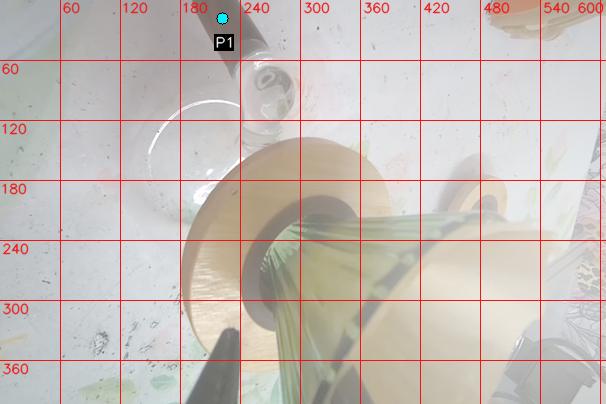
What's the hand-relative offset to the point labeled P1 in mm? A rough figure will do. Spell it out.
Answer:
Left by twenty-four millimetres, up by seventy-two millimetres, forward by one hundred one millimetres.
